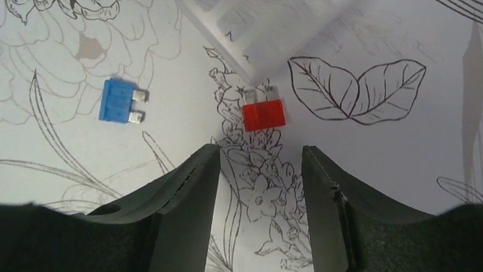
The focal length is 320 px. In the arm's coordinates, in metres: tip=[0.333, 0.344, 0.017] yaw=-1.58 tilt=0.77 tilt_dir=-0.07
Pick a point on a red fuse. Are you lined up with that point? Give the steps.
Red fuse: at (265, 115)
Going straight down, the gripper lands at: (253, 149)
Error right in the image ≈ 0.006 m
Error up in the image ≈ 0.016 m
Image right, in the arm's axes = (cos(yaw), sin(yaw)) = (cos(-1.58), sin(-1.58)) = (-0.009, -1.000)
Image up, in the arm's axes = (-sin(yaw), cos(yaw)) = (1.000, -0.009)
Move = error right × image right + error up × image up = 0.006 × (-0.009, -1.000) + 0.016 × (1.000, -0.009) = (0.016, -0.006) m
Target = tip + move = (0.333, 0.344) + (0.016, -0.006) = (0.349, 0.338) m
Length of the move = √(0.016² + (-0.006)²) = 0.017 m
Lined up (within 0.02 m)? 0.017 < 0.02, so yes
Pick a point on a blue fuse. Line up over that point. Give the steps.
Blue fuse: at (119, 94)
Going straight down, the gripper lands at: (253, 149)
Error right in the image ≈ -0.061 m
Error up in the image ≈ 0.026 m
Image right, in the arm's axes = (cos(yaw), sin(yaw)) = (cos(-1.58), sin(-1.58)) = (-0.009, -1.000)
Image up, in the arm's axes = (-sin(yaw), cos(yaw)) = (1.000, -0.009)
Move = error right × image right + error up × image up = -0.061 × (-0.009, -1.000) + 0.026 × (1.000, -0.009) = (0.027, 0.061) m
Target = tip + move = (0.333, 0.344) + (0.027, 0.061) = (0.360, 0.405) m
Length of the move = √(0.027² + 0.061²) = 0.067 m
Lined up before the move (within 0.02 m)? 0.067 ≥ 0.02, so no
